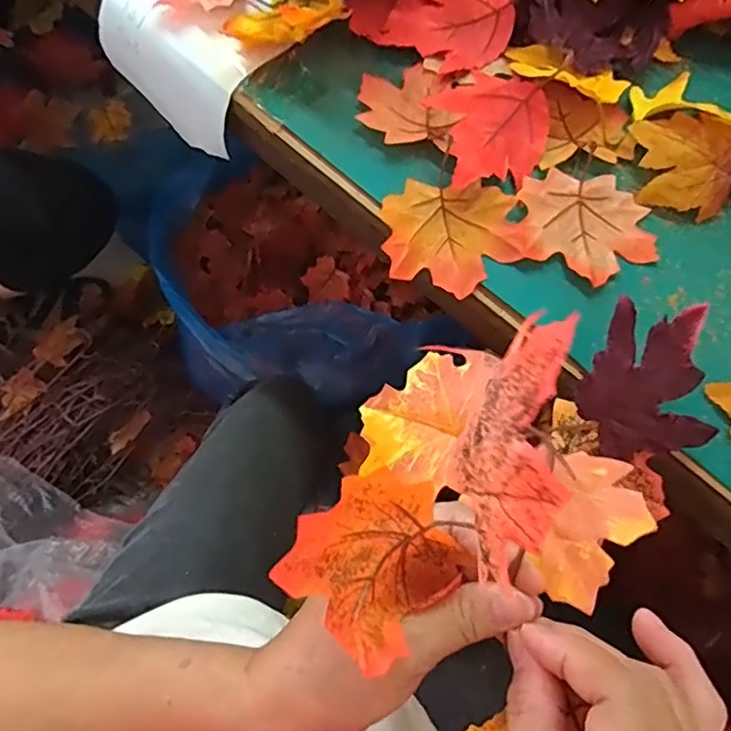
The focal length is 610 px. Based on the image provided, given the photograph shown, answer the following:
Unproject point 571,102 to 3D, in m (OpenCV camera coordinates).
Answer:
(0.148, -0.189, 0.441)

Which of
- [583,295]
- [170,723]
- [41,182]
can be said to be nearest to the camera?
[170,723]

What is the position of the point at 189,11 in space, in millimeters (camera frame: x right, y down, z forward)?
(-127, -255, 443)

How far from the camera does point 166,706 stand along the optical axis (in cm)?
25.2

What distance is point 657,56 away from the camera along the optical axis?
45.3 centimetres

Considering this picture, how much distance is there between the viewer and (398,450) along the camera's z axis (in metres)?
0.321

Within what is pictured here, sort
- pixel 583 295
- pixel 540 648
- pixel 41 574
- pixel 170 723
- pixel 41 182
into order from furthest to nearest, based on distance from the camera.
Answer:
pixel 41 182 > pixel 41 574 > pixel 583 295 > pixel 170 723 > pixel 540 648

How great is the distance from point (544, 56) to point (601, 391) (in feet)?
0.882

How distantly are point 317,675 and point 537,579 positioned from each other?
91mm

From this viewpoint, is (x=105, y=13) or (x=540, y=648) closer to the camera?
(x=540, y=648)

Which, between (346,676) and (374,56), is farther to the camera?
(374,56)

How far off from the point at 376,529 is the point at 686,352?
0.210m

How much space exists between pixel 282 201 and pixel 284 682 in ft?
2.900

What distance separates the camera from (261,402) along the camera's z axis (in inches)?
25.07

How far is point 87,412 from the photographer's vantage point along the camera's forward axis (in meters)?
0.912

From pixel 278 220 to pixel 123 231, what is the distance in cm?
25.9

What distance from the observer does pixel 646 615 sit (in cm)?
23.8

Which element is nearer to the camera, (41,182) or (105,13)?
(105,13)

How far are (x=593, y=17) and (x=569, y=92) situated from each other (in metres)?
0.052

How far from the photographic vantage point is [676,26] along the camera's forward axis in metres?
0.447

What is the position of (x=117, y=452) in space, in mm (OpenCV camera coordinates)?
(-381, 134, 943)

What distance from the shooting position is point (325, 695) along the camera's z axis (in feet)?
0.751

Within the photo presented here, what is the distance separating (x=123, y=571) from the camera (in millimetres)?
500
